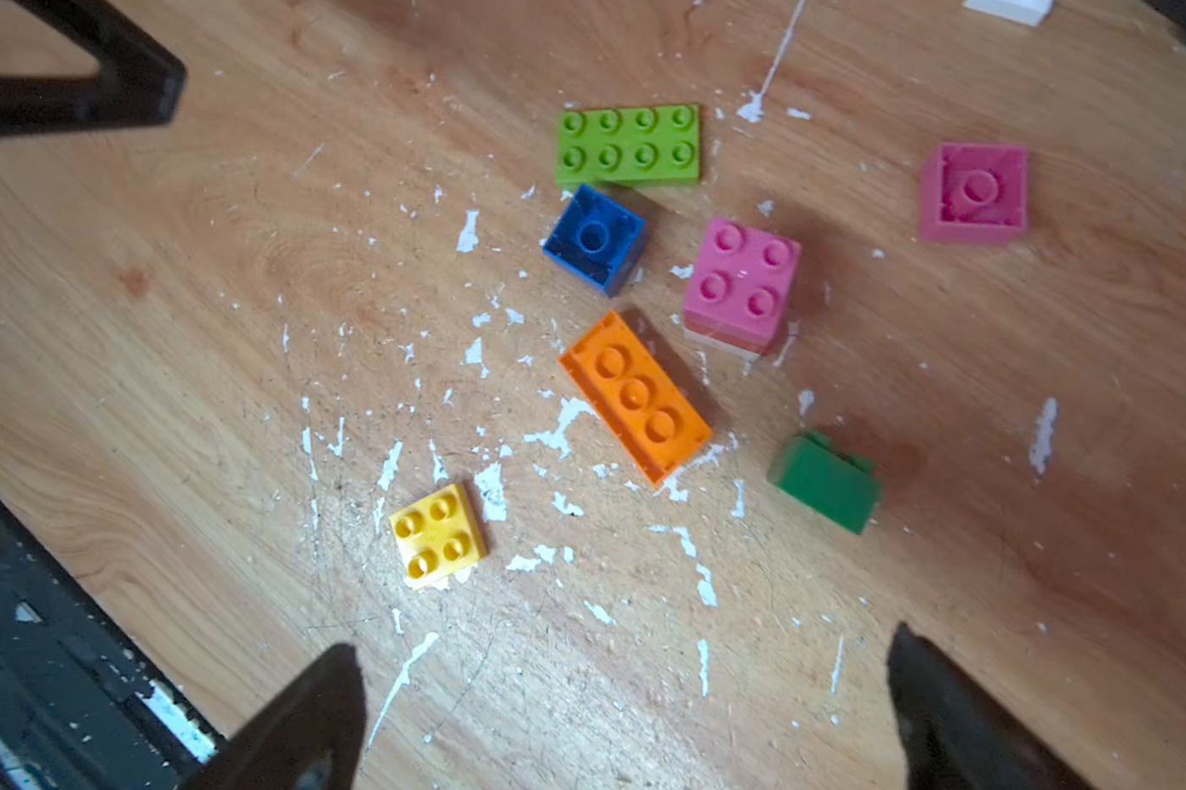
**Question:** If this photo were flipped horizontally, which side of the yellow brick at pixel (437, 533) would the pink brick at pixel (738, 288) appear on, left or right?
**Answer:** left

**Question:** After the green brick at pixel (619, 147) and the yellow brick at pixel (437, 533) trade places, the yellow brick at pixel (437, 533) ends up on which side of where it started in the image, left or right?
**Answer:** right

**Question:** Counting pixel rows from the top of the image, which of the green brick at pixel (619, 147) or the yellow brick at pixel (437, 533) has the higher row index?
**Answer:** the yellow brick

